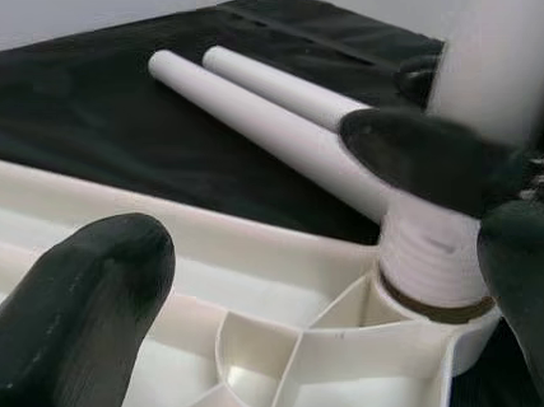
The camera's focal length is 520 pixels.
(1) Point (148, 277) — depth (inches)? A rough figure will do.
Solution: 3 inches
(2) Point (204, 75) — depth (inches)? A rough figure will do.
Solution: 16 inches
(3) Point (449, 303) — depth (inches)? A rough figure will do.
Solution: 8 inches
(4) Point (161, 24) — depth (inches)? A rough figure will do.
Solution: 22 inches
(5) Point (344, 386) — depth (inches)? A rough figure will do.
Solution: 8 inches
